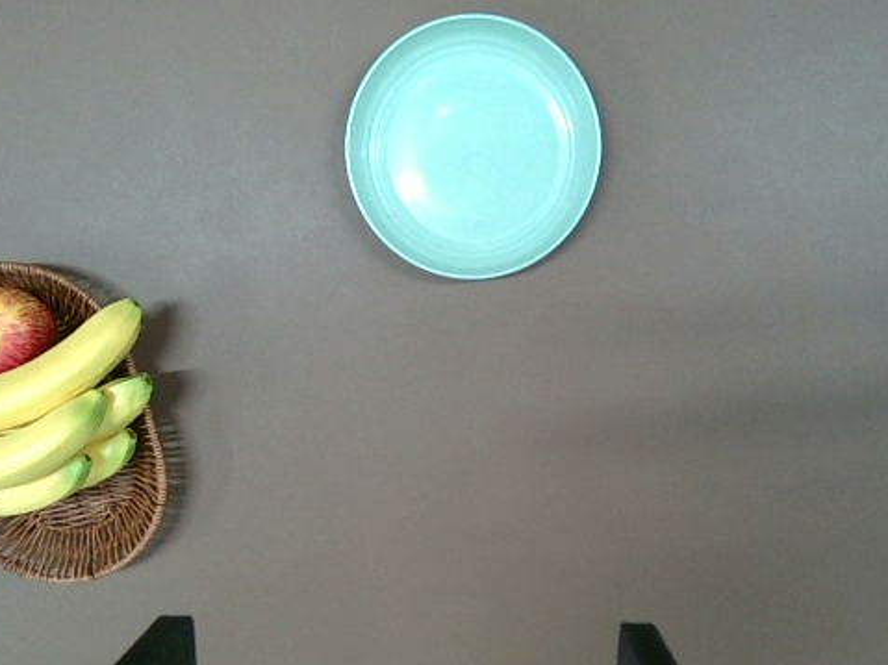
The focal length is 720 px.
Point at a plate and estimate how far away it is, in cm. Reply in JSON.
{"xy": [473, 147], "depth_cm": 57.4}
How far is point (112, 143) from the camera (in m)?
0.583
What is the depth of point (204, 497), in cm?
64.0
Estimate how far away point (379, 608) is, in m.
0.658
